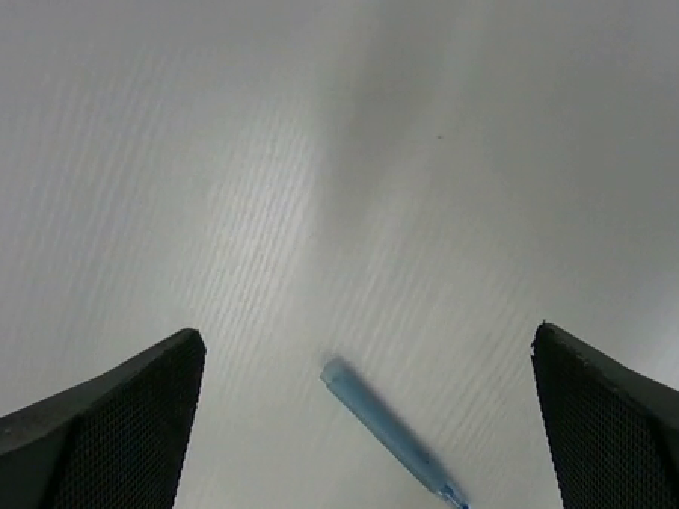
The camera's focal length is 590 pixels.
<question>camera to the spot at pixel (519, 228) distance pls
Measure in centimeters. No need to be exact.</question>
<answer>25 cm</answer>
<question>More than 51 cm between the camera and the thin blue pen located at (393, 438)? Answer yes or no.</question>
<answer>No</answer>
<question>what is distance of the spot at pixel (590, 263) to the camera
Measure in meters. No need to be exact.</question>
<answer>0.25 m</answer>
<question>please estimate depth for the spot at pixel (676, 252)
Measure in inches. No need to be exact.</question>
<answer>10 in</answer>
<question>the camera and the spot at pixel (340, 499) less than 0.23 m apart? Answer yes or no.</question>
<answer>No</answer>
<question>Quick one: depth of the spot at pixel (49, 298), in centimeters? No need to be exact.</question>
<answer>28 cm</answer>
